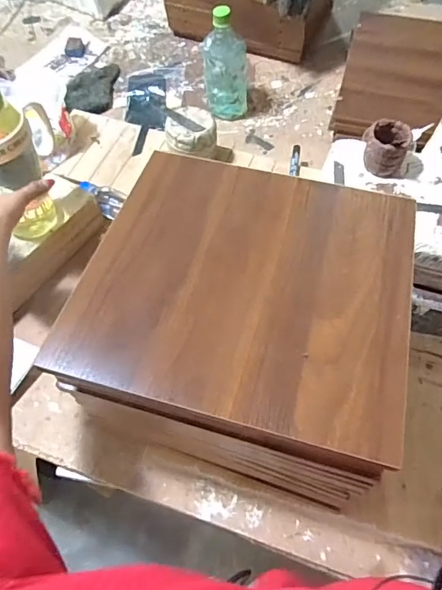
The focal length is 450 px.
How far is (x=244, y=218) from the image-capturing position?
510mm

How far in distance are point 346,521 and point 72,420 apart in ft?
1.256

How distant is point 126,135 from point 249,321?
62.8 centimetres

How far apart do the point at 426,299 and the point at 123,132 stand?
65.7cm

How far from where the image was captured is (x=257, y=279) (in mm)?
462

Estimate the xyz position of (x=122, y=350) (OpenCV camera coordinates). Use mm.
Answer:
(-92, 52, 420)

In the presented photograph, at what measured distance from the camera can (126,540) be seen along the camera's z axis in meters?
1.319

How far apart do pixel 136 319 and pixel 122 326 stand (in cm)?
1.5

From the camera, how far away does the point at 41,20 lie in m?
1.158

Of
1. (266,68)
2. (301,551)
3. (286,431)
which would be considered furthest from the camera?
(266,68)

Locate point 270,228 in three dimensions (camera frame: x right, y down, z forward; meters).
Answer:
(0.056, -0.074, 0.502)

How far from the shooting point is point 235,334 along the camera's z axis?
0.426 meters

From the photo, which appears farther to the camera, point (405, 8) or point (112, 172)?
point (405, 8)

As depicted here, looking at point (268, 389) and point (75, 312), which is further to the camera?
point (75, 312)

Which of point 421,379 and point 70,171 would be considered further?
point 70,171

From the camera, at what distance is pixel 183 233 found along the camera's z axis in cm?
49.7

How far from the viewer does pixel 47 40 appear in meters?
1.112

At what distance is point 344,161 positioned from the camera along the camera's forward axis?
748mm

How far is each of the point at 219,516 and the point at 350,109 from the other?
761mm

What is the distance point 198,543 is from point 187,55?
130.2 cm

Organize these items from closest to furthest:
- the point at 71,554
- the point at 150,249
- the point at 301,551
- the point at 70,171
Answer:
the point at 150,249, the point at 301,551, the point at 70,171, the point at 71,554

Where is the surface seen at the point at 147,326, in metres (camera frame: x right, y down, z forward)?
(-0.071, 0.031, 0.433)

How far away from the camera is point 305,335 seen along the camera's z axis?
0.430 m
